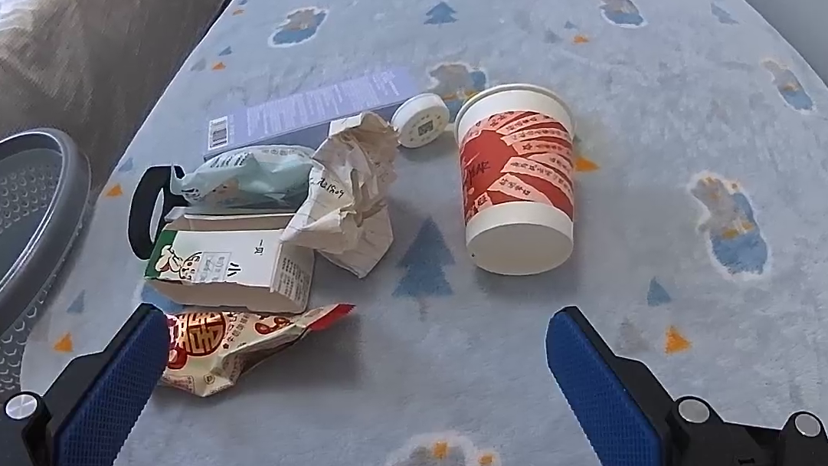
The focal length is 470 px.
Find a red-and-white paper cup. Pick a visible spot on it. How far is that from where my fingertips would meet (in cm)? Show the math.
Where the fingertips would meet: pixel (364, 307), depth ≈ 12.9 cm
Red-and-white paper cup: pixel (513, 132), depth ≈ 22.4 cm
Forward = object depth - fingertip depth = 22.4 - 12.9 = 9.5 cm
Right of the fingertips ≈ 7.5 cm
Down from the fingertips ≈ -5.9 cm
Straight-line distance = √(forward² + right² + down²) = √(9.5² + 7.5² + (-5.9)²) = 13.5 cm
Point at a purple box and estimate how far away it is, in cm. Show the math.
Pixel: (296, 119)
Edge pixels: (206, 145), (421, 91)
Size in pixels = √((421 - 206)² + (145 - 91)²) = 222 px
Real size ≈ 14.9 cm
Distance from the camera = focal length · real size / size in pixels = 470 · 14.9 / 222 = 31.5 cm
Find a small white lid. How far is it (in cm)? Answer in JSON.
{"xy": [420, 119], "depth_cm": 29.8}
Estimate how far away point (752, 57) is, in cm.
34.8
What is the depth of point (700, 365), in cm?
17.6
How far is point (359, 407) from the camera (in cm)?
20.0
